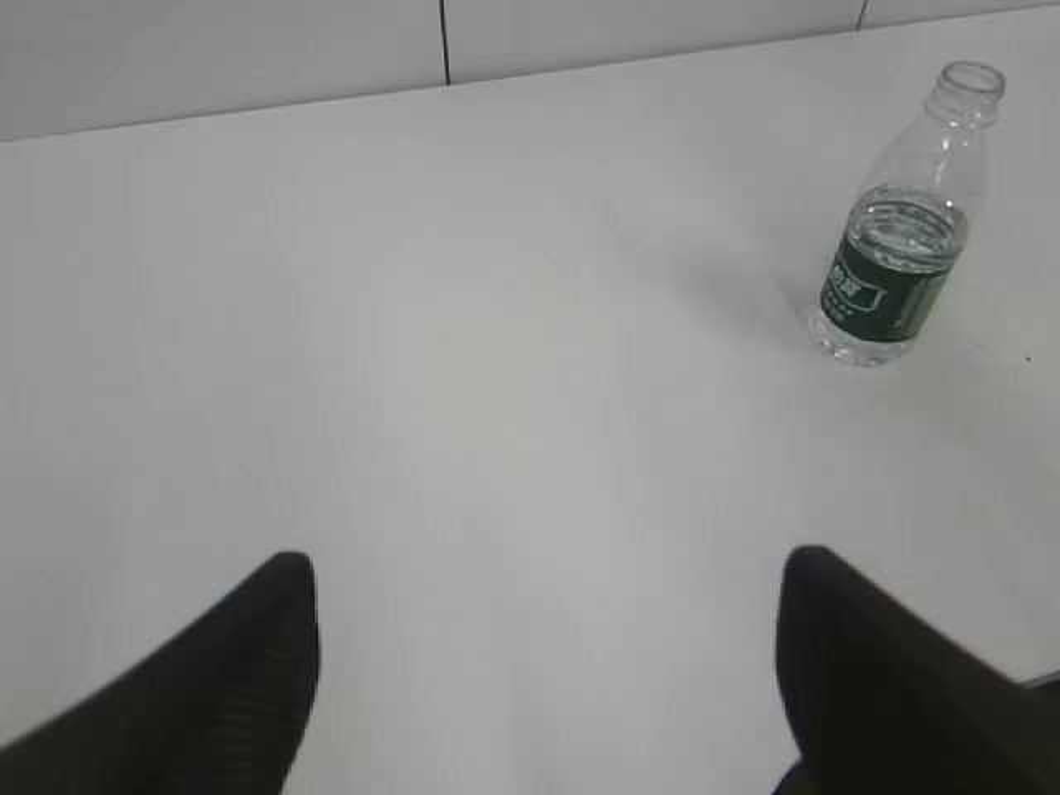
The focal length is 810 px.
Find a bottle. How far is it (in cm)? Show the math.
Position in the image: (921, 191)
Edges: (845, 361), (984, 64)
Apparent span = √((984 − 845)² + (361 − 64)²) = 328 px
Physical span ≈ 17.2 cm
Depth = focal length × physical span ÷ apparent span = 810 × 17.2 ÷ 328 = 42.5 cm
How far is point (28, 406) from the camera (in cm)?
47.2
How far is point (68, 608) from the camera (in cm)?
38.7
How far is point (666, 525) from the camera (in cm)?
41.6
